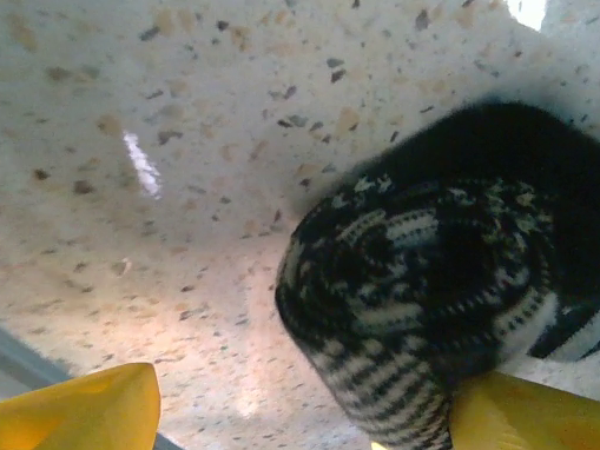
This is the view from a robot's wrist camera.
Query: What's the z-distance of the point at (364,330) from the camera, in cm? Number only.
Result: 7.8
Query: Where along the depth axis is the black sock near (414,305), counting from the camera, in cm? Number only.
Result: 7.7
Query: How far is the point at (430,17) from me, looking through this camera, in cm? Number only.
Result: 6.5
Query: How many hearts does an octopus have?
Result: An octopus has three hearts.
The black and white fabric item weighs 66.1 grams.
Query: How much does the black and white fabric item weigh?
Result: It weighs 66.1 grams.
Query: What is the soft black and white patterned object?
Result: A knitted fabric item, possibly a sock
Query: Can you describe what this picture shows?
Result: A black and white patterned knitted item lies on a pale speckled surface, with the yellow fingers of a gripper at the bottom edge.
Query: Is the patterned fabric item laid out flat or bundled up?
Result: Bundled up
